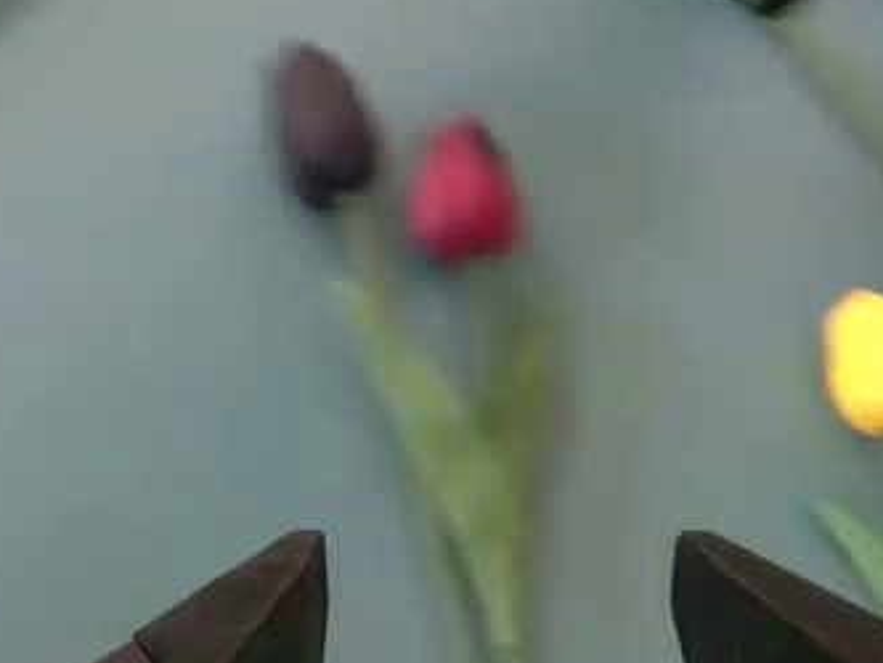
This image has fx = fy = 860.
Pushing the black tulip near (324,120) in a straight line until it touches the red tulip near (462,194): which way does the black tulip near (324,120) travel in the camera's view, left or right?
=> Right.
If the red tulip near (462,194) were pushed toward the right edge of the photo, would it get horizontally farther from the black tulip near (324,120)?
=> Yes.
